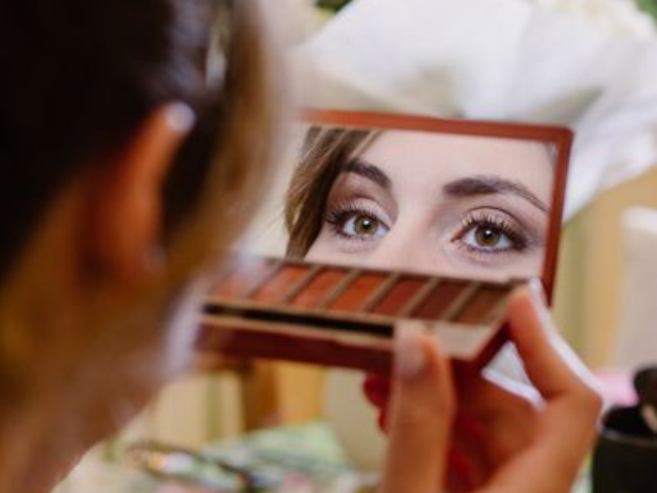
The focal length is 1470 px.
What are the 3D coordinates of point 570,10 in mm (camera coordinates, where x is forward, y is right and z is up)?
(1180, 193, 188)

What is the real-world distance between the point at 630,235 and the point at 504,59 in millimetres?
1045

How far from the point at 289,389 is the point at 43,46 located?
5.32ft

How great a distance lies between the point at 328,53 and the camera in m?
1.01

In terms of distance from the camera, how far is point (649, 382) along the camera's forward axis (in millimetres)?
1102

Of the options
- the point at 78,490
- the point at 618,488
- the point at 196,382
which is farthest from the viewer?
the point at 196,382

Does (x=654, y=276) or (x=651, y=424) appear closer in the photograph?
(x=651, y=424)

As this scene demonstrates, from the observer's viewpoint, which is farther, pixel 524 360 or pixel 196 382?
pixel 196 382

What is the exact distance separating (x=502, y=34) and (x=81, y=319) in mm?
531

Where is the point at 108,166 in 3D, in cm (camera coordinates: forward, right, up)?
(51, -8, 3)

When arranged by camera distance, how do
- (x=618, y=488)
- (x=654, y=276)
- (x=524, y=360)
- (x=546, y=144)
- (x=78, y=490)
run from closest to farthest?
(x=524, y=360) < (x=546, y=144) < (x=618, y=488) < (x=78, y=490) < (x=654, y=276)

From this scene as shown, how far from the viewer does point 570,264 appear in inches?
99.5

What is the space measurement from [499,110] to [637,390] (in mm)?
248

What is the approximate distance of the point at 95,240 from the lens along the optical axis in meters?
0.52

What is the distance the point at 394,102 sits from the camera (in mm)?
985

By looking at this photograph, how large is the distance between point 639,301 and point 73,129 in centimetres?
156

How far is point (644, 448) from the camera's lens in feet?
3.42

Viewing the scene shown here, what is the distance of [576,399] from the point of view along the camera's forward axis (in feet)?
2.36

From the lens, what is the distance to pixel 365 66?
3.30ft

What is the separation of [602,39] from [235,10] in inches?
20.7

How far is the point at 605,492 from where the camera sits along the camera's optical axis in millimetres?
1072

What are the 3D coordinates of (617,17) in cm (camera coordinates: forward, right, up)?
(122, 24, 19)

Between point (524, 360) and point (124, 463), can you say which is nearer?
point (524, 360)
